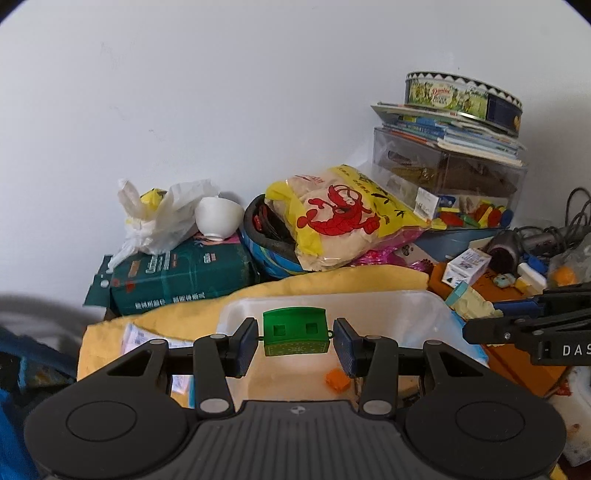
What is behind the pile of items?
A plain white wall
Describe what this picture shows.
A black gripper holds a green block over a white plastic tub, with a clutter of bags, boxes and other household items piled up behind it.
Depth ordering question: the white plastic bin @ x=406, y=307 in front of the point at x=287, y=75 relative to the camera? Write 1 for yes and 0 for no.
1
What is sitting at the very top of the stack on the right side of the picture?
A round decorative tin
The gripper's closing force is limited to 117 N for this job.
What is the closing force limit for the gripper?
117 N
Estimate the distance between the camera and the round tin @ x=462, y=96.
331 mm.
